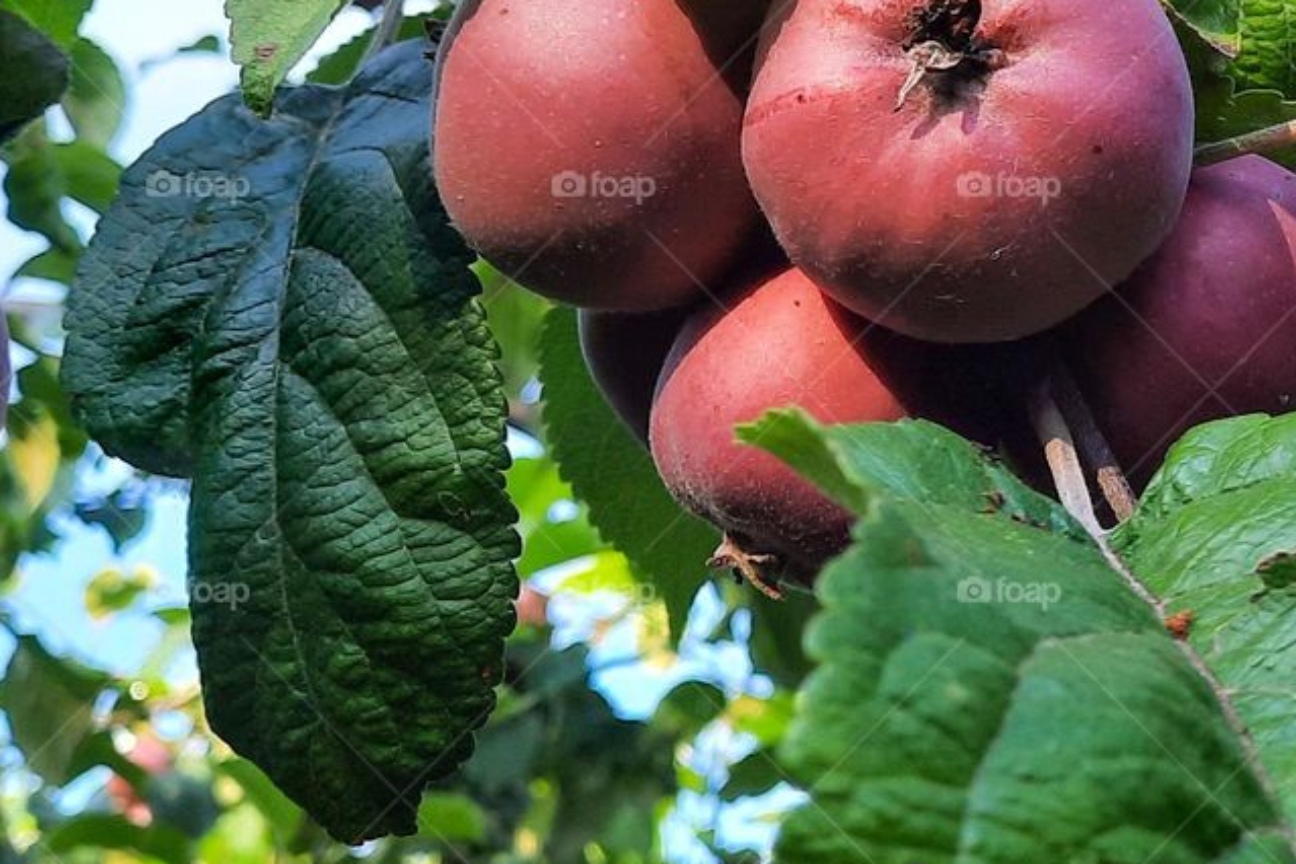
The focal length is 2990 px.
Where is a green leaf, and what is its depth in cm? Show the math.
Location: (313, 435)
Endpoints: (234, 100), (386, 830)
Span in pixels = sqrt((386 - 234)^2 + (830 - 100)^2) = 746 px
Actual span ≈ 8.7 cm
Distance = focal length * actual span / span in pixels = 2990 * 8.7 / 746 = 34.9 cm
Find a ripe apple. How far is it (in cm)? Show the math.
Location: (970, 124)
Endpoints: (747, 100), (1189, 145)
Span in pixels = sqrt((1189 - 747)^2 + (145 - 100)^2) = 444 px
Actual span ≈ 4.5 cm
Distance = focal length * actual span / span in pixels = 2990 * 4.5 / 444 = 30.3 cm
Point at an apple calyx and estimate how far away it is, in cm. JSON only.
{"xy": [946, 47], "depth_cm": 30.3}
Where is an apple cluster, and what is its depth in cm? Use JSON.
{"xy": [873, 197], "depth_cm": 30.0}
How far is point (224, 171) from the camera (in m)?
0.376
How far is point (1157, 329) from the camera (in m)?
0.318
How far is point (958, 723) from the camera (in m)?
0.246
